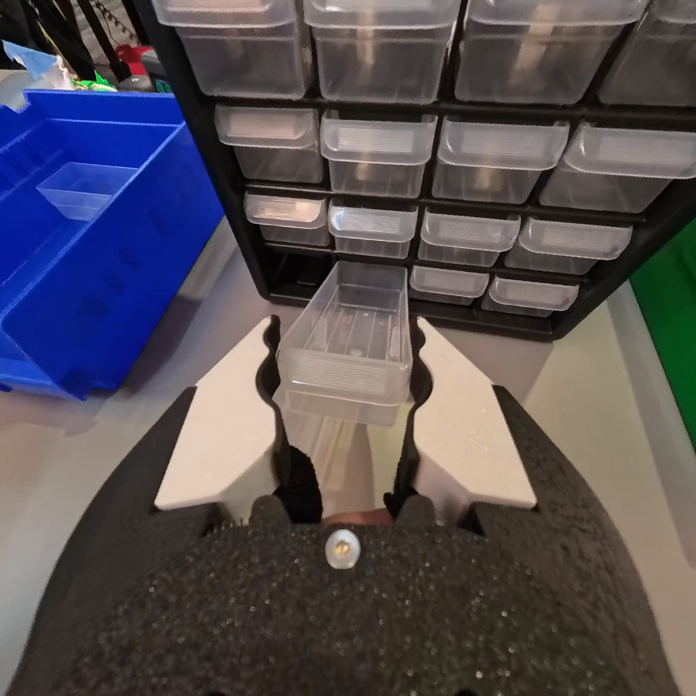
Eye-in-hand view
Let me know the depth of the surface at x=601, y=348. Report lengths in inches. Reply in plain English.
The camera is separated from the surface at x=601, y=348 by 9.7 in.

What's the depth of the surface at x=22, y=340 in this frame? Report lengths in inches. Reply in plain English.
The surface at x=22, y=340 is at a depth of 6.3 in.

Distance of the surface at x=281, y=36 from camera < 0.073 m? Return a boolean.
False

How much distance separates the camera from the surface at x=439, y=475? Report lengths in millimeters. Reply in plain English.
Looking through the camera, the surface at x=439, y=475 is about 66 mm away.

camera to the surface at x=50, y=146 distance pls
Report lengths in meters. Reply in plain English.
From the viewpoint of this photo, the surface at x=50, y=146 is 0.331 m away.

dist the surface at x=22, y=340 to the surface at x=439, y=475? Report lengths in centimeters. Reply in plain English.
The 3D distance between the surface at x=22, y=340 and the surface at x=439, y=475 comes to 22.3 cm.

